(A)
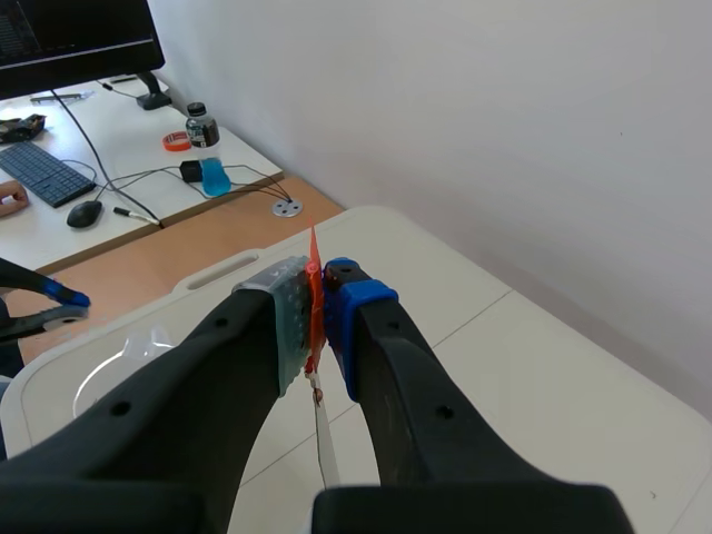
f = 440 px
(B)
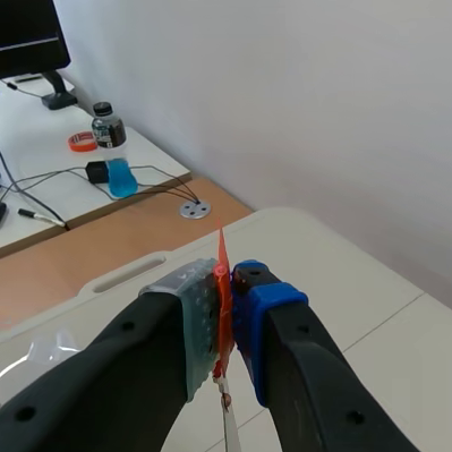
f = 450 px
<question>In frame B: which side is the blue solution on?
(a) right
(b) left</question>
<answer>(b)</answer>
